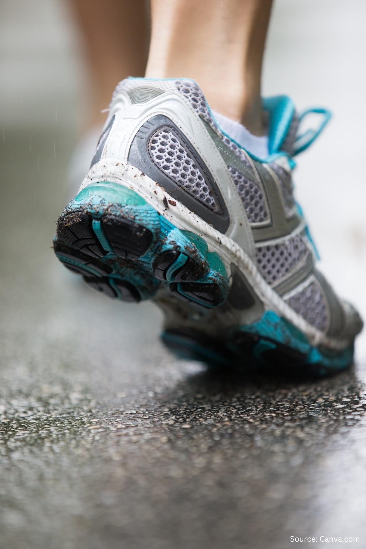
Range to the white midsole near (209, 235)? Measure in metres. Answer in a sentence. It's about 0.527m away.
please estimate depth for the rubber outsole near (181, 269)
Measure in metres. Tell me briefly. 0.507m.
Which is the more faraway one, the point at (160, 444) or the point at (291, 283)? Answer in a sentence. The point at (291, 283) is more distant.
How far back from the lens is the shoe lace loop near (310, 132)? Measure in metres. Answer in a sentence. The depth is 0.672m.
